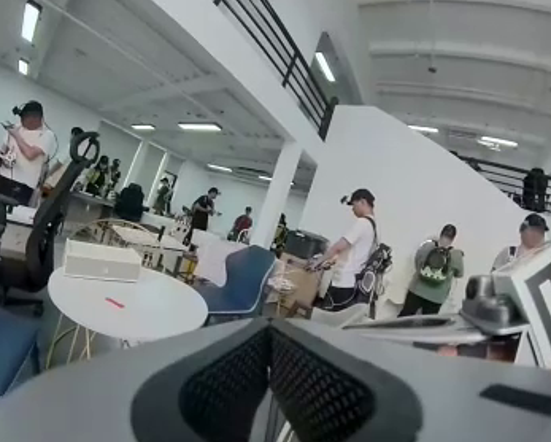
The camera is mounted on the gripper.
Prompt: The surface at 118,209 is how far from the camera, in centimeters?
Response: 445.1 cm

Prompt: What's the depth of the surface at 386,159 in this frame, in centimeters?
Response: 376.5 cm

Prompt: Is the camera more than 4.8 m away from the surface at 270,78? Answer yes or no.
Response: No

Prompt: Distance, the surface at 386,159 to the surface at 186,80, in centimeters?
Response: 340.0 cm

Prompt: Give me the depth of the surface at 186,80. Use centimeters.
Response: 295.7 cm

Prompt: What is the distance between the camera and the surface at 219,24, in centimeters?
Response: 187.1 cm

